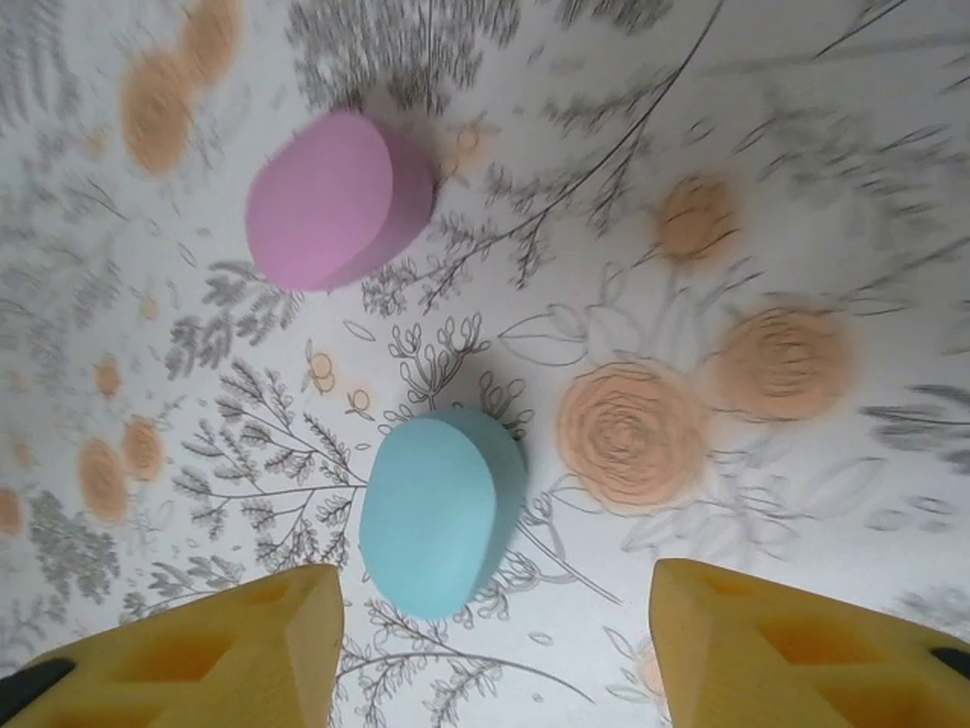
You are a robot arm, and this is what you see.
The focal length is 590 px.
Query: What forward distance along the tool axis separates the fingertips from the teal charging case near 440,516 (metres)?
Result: 0.054 metres.
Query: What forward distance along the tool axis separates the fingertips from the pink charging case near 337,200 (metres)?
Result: 0.094 metres.
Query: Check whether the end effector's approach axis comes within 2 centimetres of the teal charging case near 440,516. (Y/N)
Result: N
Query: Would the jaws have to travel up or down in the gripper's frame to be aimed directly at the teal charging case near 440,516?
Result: You'd move down.
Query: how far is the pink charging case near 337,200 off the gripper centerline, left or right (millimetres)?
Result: 42 millimetres left or so.
